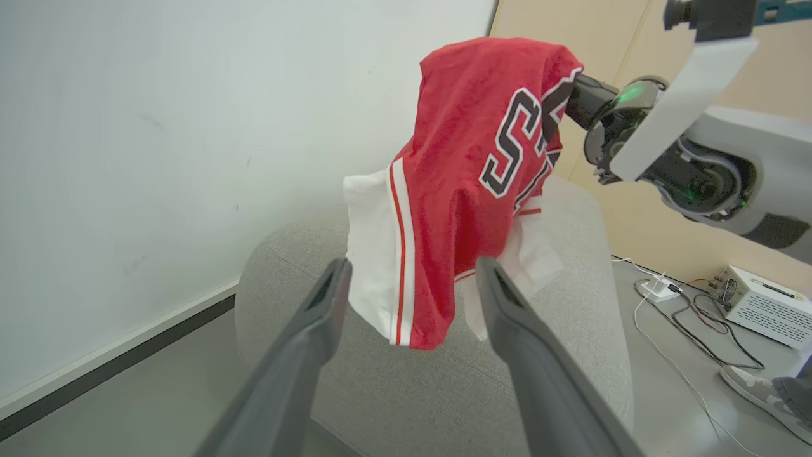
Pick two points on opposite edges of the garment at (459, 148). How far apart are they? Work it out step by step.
True span ≈ 23.4 cm
Edge pixels: (434, 347), (474, 40)
Span in pixels = sqrt((474 - 434)^2 + (347 - 40)^2) = 310 px
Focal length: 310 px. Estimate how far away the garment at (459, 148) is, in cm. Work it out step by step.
Depth = focal length * true span / span in pixels = 310 * 23.4 / 310 = 23.4 cm
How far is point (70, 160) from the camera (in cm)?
38.7
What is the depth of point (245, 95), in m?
0.572
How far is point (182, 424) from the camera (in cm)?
51.4
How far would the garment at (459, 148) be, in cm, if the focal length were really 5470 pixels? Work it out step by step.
Depth = focal length * true span / span in pixels = 5470 * 23.4 / 310 = 412.9 cm
